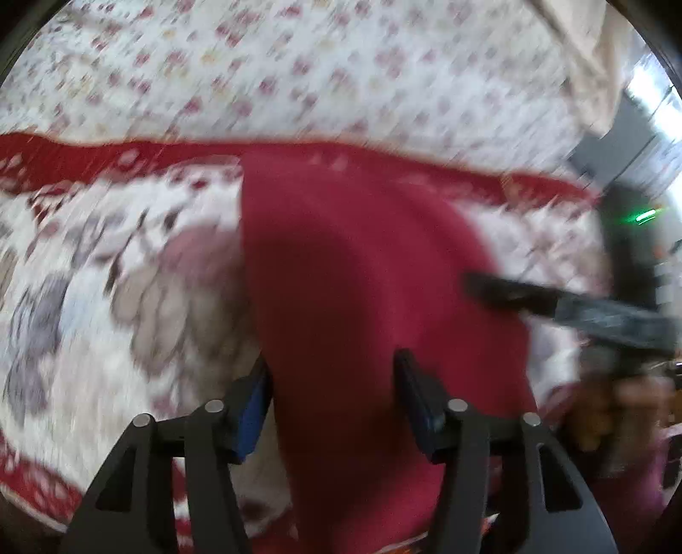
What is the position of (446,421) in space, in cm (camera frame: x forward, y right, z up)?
(6.8, 3.4, -4.2)

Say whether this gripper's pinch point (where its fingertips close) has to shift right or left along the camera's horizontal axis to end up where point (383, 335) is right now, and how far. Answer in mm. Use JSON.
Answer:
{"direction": "right", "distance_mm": 20}

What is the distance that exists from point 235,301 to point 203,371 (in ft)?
0.18

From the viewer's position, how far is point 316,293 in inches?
4.37

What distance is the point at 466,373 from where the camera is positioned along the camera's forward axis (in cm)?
13.0

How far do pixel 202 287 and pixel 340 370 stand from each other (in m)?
0.13

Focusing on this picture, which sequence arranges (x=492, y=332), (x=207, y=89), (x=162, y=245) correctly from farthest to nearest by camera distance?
(x=207, y=89) > (x=162, y=245) > (x=492, y=332)

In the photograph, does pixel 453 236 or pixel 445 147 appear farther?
pixel 445 147

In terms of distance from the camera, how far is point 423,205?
17.0 centimetres

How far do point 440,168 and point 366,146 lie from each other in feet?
0.44

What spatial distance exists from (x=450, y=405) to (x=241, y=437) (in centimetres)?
6.7

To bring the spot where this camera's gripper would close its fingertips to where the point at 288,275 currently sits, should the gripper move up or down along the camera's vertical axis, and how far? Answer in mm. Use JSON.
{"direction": "up", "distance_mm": 39}

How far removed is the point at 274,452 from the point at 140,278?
0.16 metres

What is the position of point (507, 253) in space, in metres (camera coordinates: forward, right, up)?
(0.299, 0.230, 0.043)

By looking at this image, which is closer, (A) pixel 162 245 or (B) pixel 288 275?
(B) pixel 288 275

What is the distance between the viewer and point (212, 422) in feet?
0.22

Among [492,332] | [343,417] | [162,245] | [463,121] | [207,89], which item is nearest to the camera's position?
[343,417]

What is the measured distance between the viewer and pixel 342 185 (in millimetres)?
151

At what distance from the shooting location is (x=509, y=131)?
38.8 cm

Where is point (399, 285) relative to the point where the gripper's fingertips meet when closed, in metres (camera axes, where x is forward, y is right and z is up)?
(0.003, 0.033, 0.035)

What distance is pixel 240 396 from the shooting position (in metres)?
0.08

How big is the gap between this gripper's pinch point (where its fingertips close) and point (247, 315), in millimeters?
76

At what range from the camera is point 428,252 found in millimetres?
153

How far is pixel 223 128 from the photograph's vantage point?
0.971ft

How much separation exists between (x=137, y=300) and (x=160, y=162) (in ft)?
0.68

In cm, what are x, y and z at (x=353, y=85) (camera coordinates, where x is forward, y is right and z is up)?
(29.9, 2.4, 29.1)

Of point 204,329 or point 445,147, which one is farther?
point 445,147
